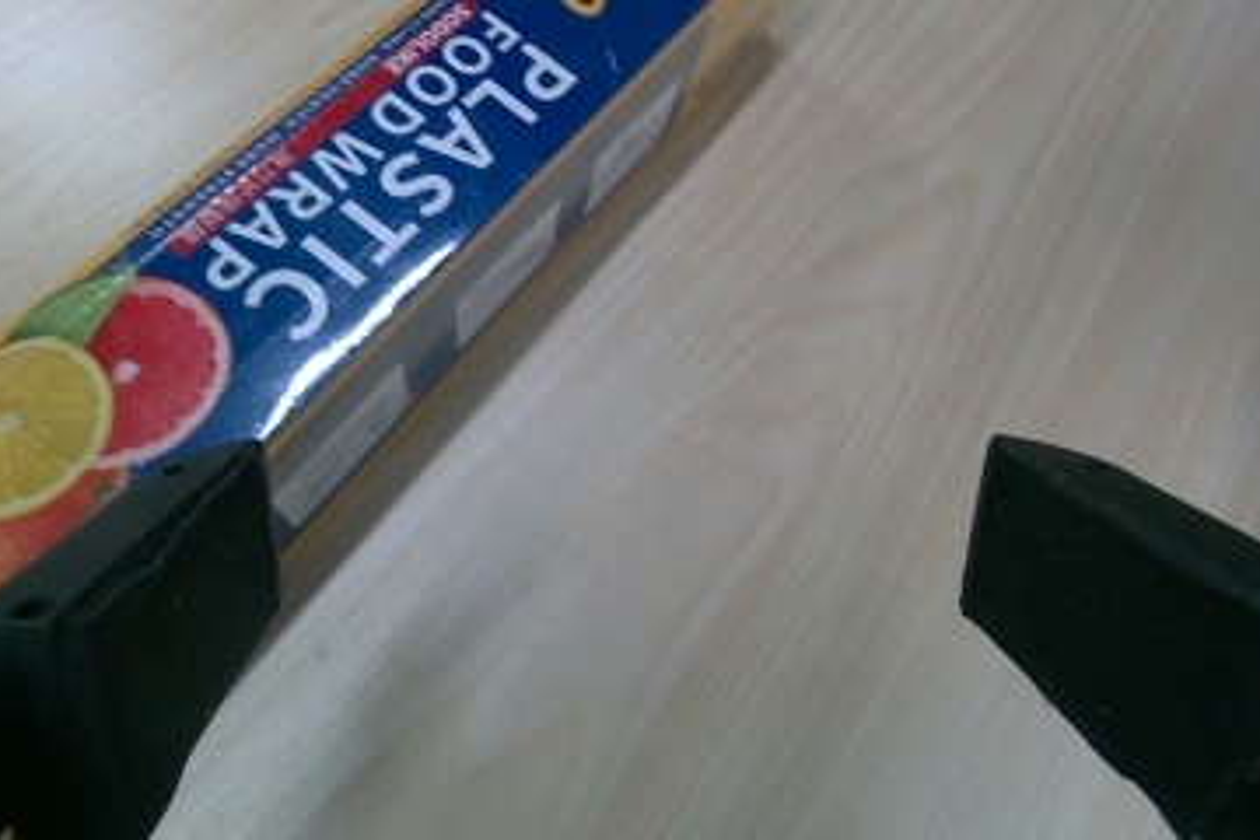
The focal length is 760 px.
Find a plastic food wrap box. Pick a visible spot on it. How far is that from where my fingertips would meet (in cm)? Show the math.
Where the fingertips would meet: pixel (611, 470), depth ~ 11.4 cm
Plastic food wrap box: pixel (292, 299), depth ~ 13.6 cm
Forward = object depth - fingertip depth = 13.6 - 11.4 = 2.2 cm
Right of the fingertips ~ -5.5 cm
Down from the fingertips ~ -2.9 cm
Distance = sqrt(forward**2 + right**2 + down**2) = sqrt(2.2**2 + (-5.5)**2 + (-2.9)**2) = 6.6 cm
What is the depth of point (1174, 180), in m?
0.24
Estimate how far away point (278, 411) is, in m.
0.13
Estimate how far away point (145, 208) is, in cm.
19.9
